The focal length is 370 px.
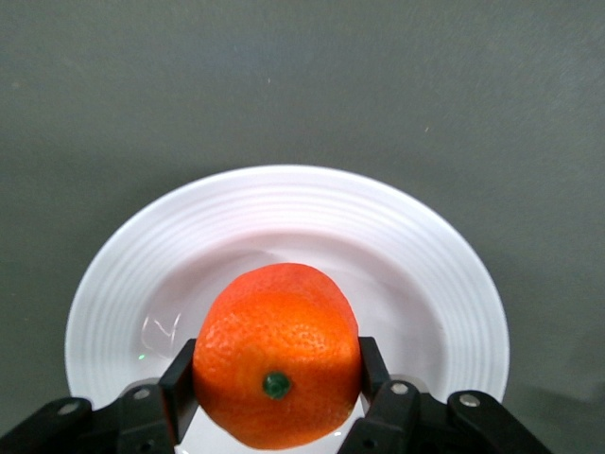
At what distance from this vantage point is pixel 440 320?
0.19 metres

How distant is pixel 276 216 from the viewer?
16.7cm

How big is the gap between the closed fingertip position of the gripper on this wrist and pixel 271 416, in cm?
4.2

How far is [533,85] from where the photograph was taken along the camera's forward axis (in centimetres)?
17.6

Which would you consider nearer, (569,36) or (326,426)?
(326,426)

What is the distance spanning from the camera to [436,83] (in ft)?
0.58

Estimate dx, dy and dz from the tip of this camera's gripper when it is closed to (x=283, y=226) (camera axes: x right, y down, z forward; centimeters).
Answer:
(0.0, -6.4, 0.6)

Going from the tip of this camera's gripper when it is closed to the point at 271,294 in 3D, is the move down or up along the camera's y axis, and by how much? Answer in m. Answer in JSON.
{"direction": "up", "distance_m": 0.039}

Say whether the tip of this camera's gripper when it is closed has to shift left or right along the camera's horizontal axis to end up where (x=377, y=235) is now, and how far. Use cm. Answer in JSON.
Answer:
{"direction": "right", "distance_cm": 4.4}

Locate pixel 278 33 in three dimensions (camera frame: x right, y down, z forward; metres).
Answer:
(-0.012, -0.091, 0.169)

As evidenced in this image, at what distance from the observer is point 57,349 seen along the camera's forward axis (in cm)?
22.0

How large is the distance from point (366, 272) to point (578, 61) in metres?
0.14

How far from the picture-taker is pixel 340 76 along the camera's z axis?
0.572 ft

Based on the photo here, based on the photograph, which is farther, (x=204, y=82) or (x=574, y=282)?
(x=574, y=282)

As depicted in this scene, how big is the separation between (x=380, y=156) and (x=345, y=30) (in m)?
0.06

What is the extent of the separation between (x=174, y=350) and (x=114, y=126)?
0.12 meters

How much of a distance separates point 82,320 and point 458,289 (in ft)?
0.60

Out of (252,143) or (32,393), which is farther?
(32,393)

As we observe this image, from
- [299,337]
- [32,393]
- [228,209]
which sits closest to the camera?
[299,337]

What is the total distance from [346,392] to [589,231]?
0.17 metres

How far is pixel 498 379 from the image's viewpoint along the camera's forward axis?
0.19 m

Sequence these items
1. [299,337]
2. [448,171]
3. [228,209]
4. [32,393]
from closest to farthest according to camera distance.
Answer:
[299,337] < [228,209] < [448,171] < [32,393]

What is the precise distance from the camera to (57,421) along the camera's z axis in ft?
0.32

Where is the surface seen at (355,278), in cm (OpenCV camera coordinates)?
(2.6, 2.5, 19.2)

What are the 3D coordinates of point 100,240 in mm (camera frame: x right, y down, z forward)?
(-112, 5, 199)

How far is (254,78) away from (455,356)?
17.3 cm

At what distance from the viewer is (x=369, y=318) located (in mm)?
201
